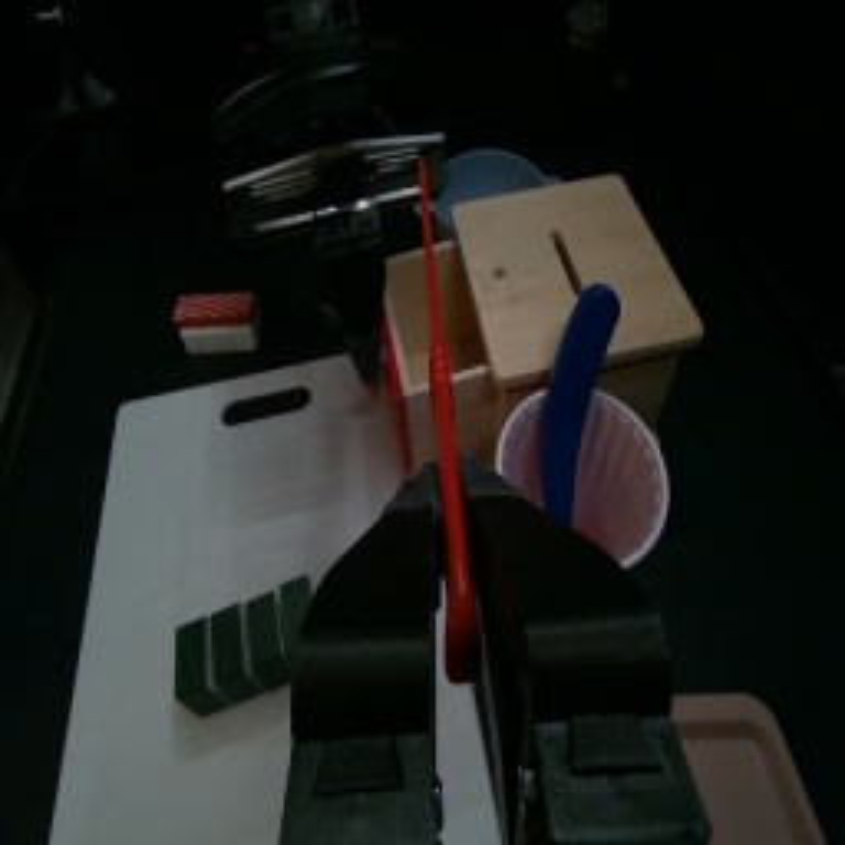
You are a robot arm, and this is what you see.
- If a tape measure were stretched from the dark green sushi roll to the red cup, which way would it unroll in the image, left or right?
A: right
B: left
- A
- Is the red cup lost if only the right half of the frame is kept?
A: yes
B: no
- B
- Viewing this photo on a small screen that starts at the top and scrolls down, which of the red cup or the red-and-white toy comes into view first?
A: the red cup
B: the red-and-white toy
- B
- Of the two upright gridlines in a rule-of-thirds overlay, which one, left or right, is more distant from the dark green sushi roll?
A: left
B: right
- B
